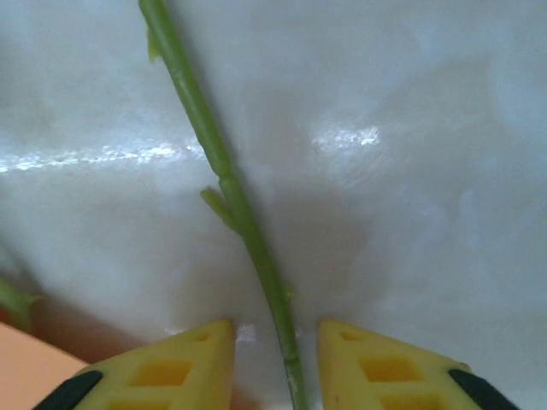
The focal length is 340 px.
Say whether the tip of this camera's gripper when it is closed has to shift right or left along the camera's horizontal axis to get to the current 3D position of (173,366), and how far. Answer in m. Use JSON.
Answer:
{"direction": "left", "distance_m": 0.022}

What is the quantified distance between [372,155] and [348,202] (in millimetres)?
13

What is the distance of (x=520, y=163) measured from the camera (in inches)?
3.15

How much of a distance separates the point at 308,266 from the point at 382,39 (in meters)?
0.056

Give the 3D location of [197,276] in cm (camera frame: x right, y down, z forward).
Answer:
(-2.0, 1.8, 8.9)

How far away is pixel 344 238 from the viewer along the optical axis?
0.086 meters

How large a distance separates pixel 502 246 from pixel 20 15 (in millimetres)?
123

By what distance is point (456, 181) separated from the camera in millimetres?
81

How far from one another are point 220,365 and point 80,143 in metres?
0.059

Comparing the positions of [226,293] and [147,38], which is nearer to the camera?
[147,38]

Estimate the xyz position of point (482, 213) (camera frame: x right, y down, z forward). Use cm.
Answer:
(5.3, 0.1, 8.4)

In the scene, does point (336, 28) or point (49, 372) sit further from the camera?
point (49, 372)

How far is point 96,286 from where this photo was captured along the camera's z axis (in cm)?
8.9

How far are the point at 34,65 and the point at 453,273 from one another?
11.2 cm

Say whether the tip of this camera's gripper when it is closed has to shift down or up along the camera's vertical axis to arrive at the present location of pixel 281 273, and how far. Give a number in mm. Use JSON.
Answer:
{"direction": "up", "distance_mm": 18}

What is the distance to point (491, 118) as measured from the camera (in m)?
0.076

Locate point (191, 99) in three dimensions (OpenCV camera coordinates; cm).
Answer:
(-1.7, -2.3, 7.1)

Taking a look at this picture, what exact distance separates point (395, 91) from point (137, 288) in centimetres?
8.1

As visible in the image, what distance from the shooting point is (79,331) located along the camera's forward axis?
9.4 centimetres

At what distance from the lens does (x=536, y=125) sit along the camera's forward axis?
77mm

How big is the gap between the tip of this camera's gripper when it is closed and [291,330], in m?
0.004

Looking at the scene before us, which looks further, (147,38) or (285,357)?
(285,357)

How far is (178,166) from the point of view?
78 mm

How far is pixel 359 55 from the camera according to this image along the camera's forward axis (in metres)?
0.071

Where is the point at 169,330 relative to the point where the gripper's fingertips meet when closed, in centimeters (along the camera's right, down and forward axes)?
(-3.0, -0.1, 0.1)
